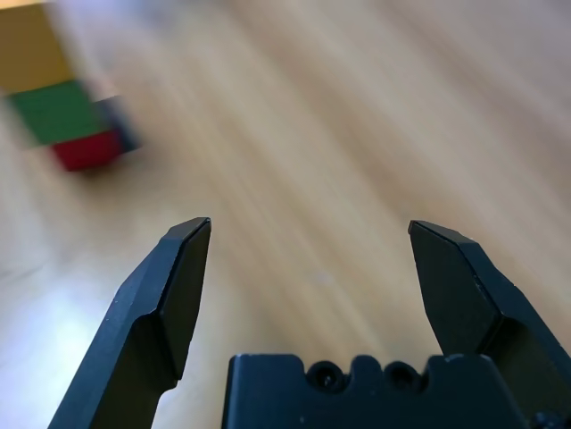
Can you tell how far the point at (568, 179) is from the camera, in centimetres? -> I'd say 32.5 cm.
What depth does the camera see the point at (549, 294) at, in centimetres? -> It's roughly 25.7 cm from the lens.
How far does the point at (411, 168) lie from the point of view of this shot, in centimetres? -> 29.7 cm, roughly.
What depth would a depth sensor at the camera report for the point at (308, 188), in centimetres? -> The camera is 26.8 cm from the point at (308, 188).
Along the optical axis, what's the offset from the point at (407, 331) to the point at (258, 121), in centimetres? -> The gap is 6.8 cm.
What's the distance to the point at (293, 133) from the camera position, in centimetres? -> It's about 29.3 cm away.
